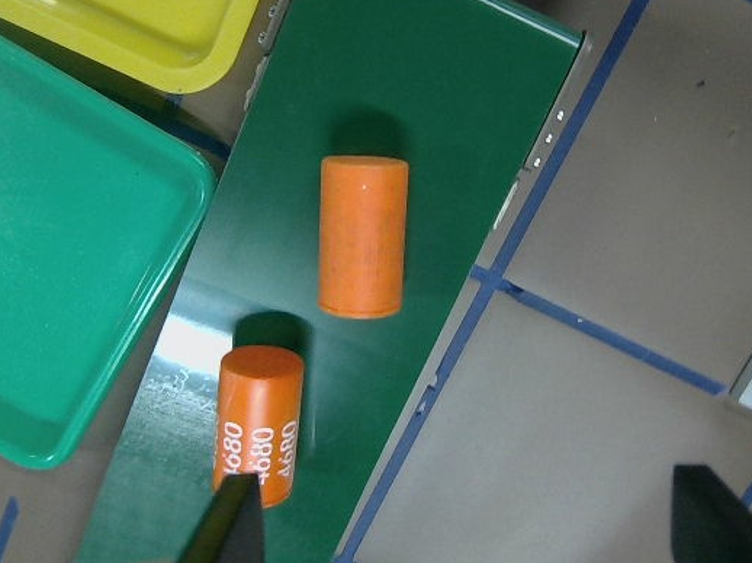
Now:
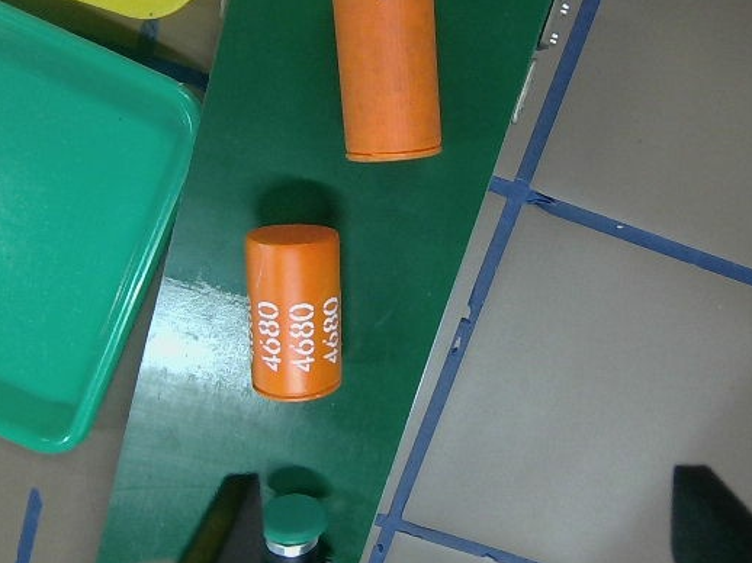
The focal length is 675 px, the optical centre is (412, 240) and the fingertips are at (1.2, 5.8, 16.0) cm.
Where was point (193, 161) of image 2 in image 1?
[203, 233]
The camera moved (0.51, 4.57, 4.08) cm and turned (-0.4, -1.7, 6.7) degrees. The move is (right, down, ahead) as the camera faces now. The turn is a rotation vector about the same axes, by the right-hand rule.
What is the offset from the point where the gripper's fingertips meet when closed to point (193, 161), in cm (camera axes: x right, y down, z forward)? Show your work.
In image 1: (203, 233)
Lens distortion: small
With the camera's turn undone = (203, 233) rotated by (0.4, 1.7, -6.7) degrees = (225, 251)
Disparity in y = 251 − 161 = 90 px
Pixels from centre = 251 − 240 = 11 px
Depth = (focal length × move down − pixels from centre × move ahead) / disparity = (675 × 4.57 − 11 × 4.08) / 90 = (3084.75 − 44.88) / 90 = 3039.87 / 90 = 33.8 cm
Right of the camera = (x − centre x) × depth / focal length = (193 − 412) × 33.8 / 675 = -11.0 cm
Down from the camera = (y − centre y) × depth / focal length = (161 − 240) × 33.8 / 675 = -4.0 cm
From the fingertips = (right, down, depth) − fingertips = (-11.0, -4.0, 33.8) − (1.2, 5.8, 16.0) = (-12.2, -9.8, 17.8) cm
Is that point where the fingertips would close? no
